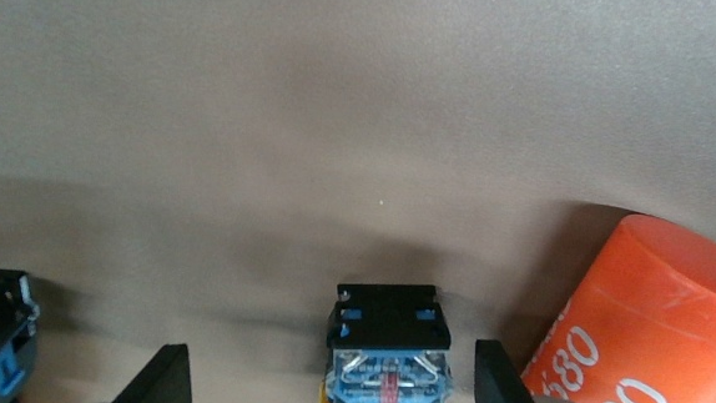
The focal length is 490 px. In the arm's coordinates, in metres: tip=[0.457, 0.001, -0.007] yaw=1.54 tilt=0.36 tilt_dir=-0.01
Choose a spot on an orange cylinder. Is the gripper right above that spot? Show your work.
Orange cylinder: pixel (654, 342)
Spot straight below the gripper: (335, 352)
Gap right in the image: about 0.084 m
Gap up in the image: about 0.034 m
Image right, in the arm's axes = (cos(yaw), sin(yaw)) = (cos(1.54), sin(1.54)) = (0.031, 1.000)
Image up, in the arm's axes = (-sin(yaw), cos(yaw)) = (-1.000, 0.031)
Move = gap right * image right + gap up * image up = 0.084 * (0.031, 1.000) + 0.034 * (-1.000, 0.031) = (-0.031, 0.085) m
New position = tip + move = (0.457, 0.001) + (-0.031, 0.085) = (0.426, 0.086) m
Distance to move = sqrt((-0.031)^2 + 0.085^2) = 0.090 m
Lined up (within 0.02 m)? 0.090 >= 0.02, so no
